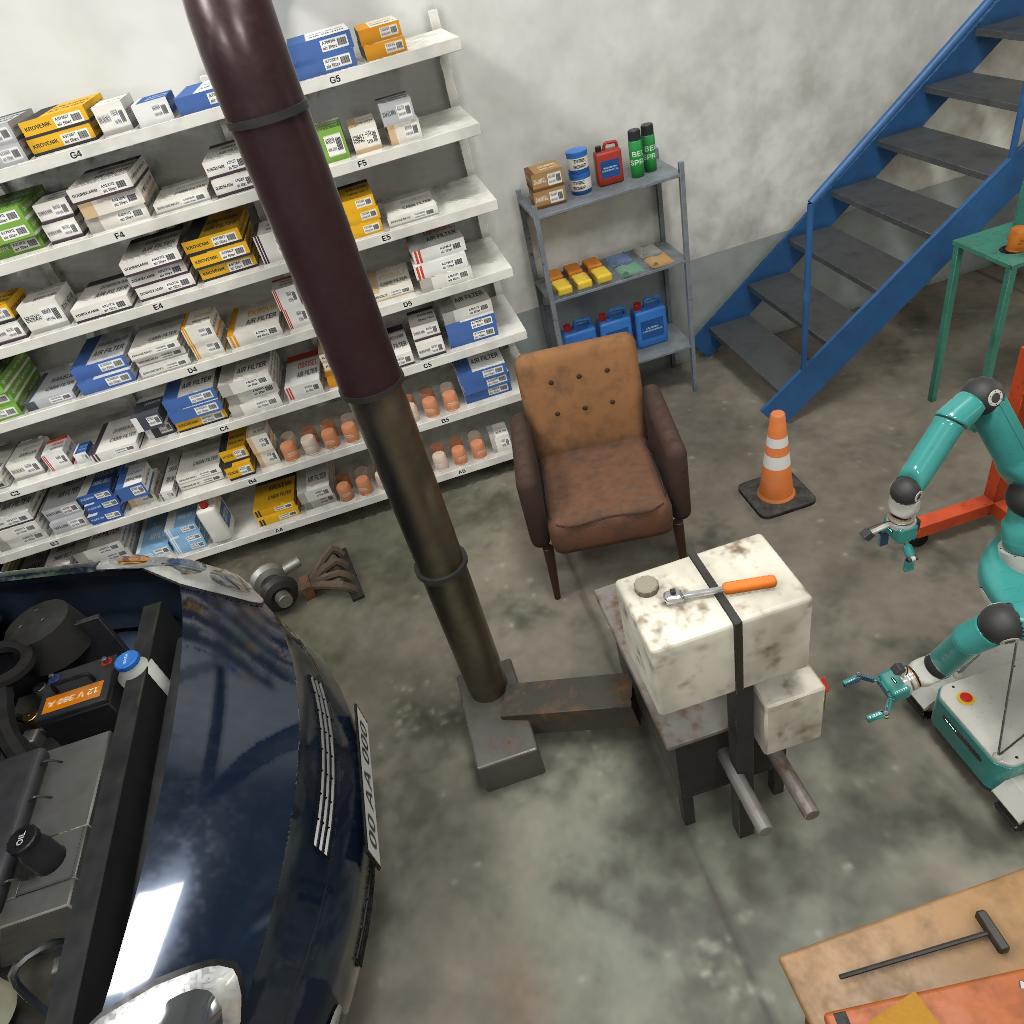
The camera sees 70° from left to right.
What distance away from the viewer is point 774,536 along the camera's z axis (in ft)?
10.491

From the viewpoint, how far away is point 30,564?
3.849 metres

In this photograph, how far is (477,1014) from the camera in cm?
205.7

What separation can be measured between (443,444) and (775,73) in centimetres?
248.3

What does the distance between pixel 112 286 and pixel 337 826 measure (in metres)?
2.527

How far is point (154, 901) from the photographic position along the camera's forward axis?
1540 mm

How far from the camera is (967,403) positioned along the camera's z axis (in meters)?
1.759

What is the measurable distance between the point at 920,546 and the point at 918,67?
2.547 m

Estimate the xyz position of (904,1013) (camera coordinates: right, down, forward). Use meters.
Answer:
(0.699, 0.893, 1.303)

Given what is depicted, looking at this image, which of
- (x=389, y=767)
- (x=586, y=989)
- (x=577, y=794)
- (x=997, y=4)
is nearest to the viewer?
(x=586, y=989)

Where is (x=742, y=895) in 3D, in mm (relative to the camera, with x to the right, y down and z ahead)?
(675, 1123, 2143)

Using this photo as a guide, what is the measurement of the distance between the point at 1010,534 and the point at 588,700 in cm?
132.7

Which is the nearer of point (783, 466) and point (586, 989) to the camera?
point (586, 989)

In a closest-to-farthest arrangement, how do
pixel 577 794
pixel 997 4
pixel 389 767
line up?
pixel 577 794 → pixel 389 767 → pixel 997 4

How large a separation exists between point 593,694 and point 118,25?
3.177 meters

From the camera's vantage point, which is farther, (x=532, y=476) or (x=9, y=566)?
(x=9, y=566)

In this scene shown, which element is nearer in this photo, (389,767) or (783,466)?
(389,767)

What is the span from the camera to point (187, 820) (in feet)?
5.491

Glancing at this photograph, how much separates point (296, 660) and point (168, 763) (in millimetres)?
528

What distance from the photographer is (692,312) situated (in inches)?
152.33

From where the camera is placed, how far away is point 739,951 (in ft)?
6.684

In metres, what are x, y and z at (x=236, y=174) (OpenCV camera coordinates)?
(-1.088, -1.333, 2.889)

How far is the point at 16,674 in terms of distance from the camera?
2.145 metres
